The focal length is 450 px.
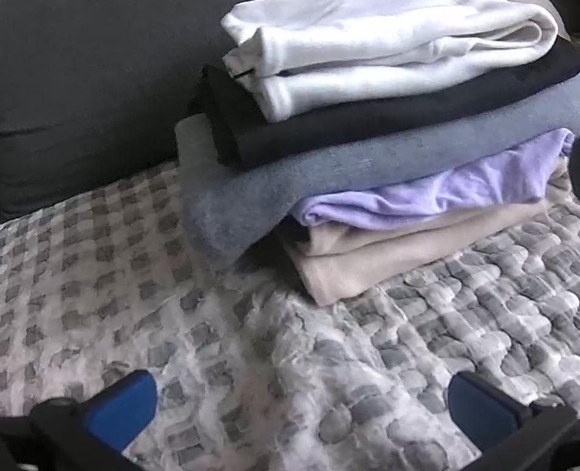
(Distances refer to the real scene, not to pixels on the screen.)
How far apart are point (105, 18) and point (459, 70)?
0.367 m

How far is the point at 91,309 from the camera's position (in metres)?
0.313

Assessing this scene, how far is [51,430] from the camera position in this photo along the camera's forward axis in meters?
0.076

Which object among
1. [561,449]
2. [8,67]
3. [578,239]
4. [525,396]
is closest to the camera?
[561,449]

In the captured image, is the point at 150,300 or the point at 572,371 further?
the point at 150,300

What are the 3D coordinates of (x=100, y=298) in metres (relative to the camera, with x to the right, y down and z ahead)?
(-0.144, 0.046, 0.321)

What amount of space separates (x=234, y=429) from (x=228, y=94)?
18.0 cm

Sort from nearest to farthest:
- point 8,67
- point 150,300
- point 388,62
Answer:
point 388,62, point 150,300, point 8,67

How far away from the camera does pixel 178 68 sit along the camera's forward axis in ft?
1.377

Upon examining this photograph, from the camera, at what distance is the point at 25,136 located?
43.3 centimetres

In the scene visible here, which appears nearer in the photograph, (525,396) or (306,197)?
(525,396)

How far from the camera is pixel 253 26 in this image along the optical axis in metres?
0.301

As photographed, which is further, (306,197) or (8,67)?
(8,67)

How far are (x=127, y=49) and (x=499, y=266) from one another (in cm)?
39.2

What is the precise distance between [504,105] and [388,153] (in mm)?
79

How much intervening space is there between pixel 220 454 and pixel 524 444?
6.43 inches

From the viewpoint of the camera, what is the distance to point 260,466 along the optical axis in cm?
18.7

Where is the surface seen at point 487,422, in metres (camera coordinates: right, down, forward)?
(0.050, 0.047, 0.101)

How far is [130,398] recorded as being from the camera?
11.3 cm

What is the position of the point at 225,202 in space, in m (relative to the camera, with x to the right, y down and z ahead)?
(-0.033, -0.017, 0.228)

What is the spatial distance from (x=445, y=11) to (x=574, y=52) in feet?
0.336

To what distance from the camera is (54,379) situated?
0.263 m

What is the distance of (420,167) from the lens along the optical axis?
23.6 cm
